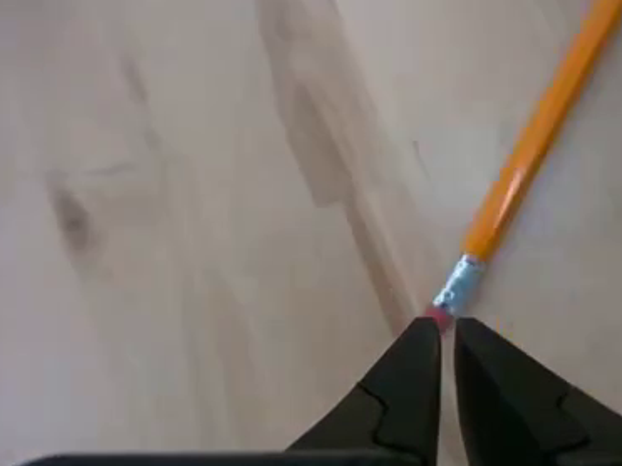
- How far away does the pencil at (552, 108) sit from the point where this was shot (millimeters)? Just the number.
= 126
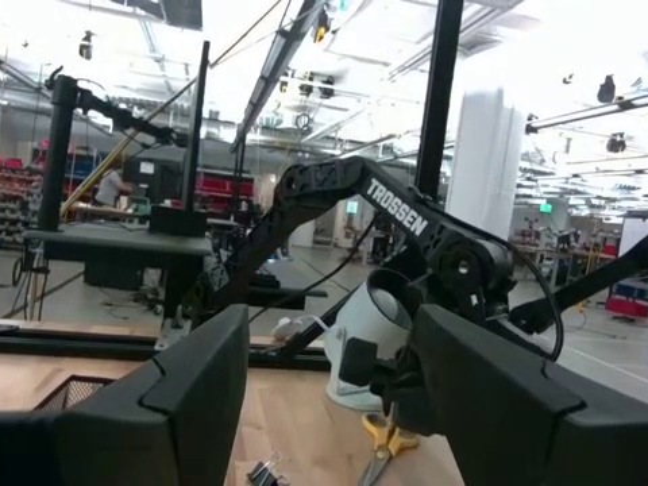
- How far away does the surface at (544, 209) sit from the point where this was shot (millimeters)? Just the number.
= 5442
